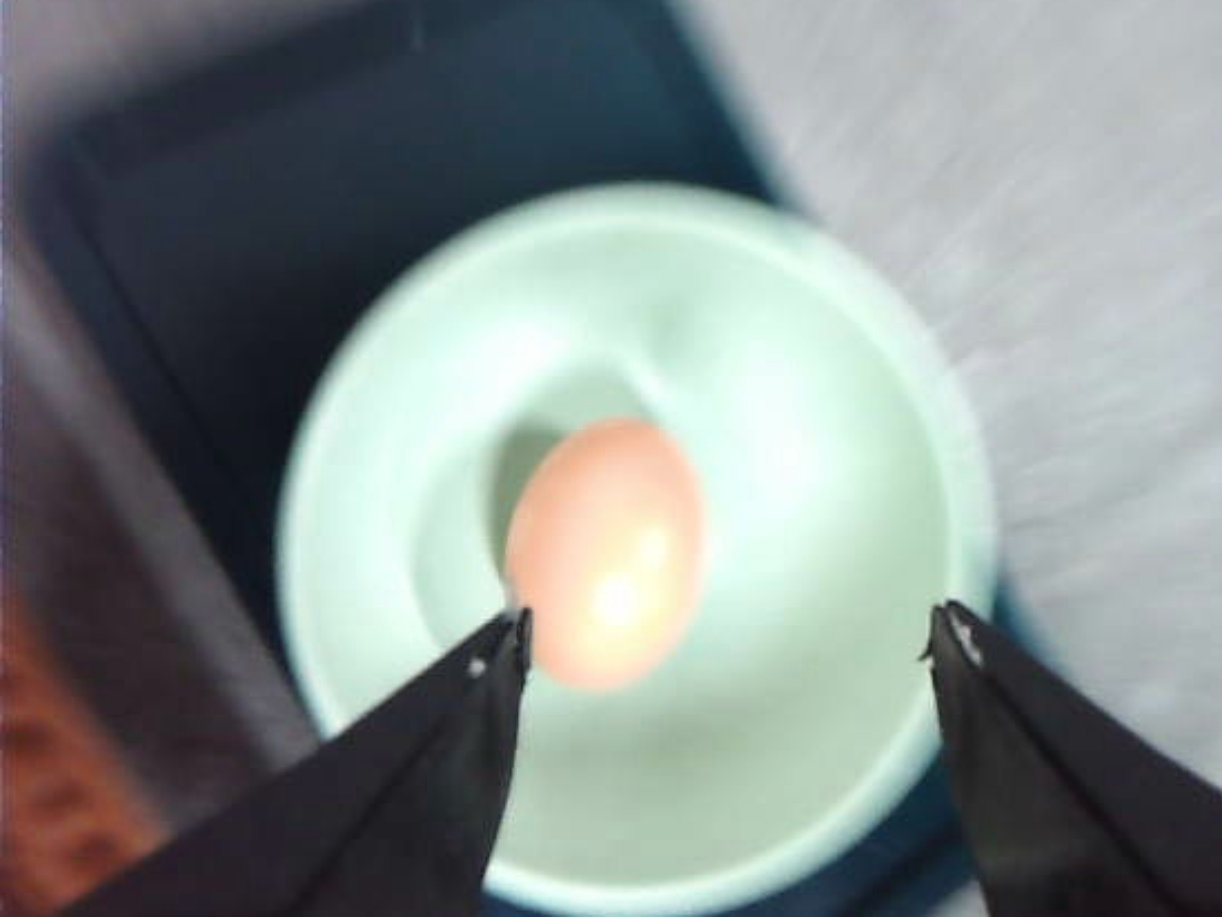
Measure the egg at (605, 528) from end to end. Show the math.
Physical span ≈ 6.1 cm
Edge pixels: (605, 421), (605, 688)
Span in pixels = 688 - 421 = 267 px
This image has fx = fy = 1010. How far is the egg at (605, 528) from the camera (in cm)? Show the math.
Distance from the camera = focal length * physical span / span in pixels = 1010 * 6.1 / 267 = 23.1 cm
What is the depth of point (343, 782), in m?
0.086
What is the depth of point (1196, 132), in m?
0.320
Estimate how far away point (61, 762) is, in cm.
16.5
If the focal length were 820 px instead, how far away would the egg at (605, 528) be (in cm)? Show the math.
Distance from the camera = focal length * physical span / span in pixels = 820 * 6.1 / 267 = 18.7 cm
